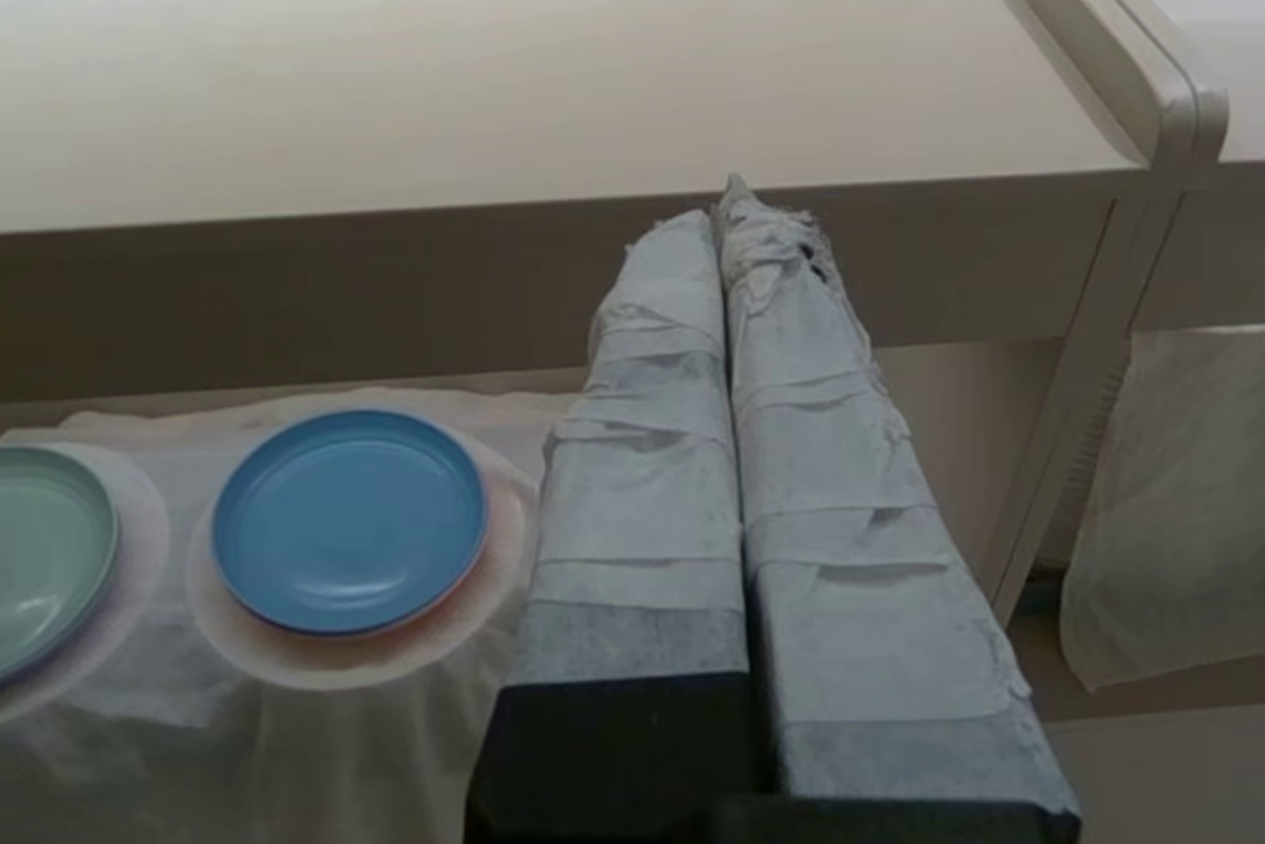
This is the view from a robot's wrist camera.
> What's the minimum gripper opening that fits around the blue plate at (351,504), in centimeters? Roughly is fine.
19 centimeters
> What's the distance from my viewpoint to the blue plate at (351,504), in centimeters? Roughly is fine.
81 centimeters
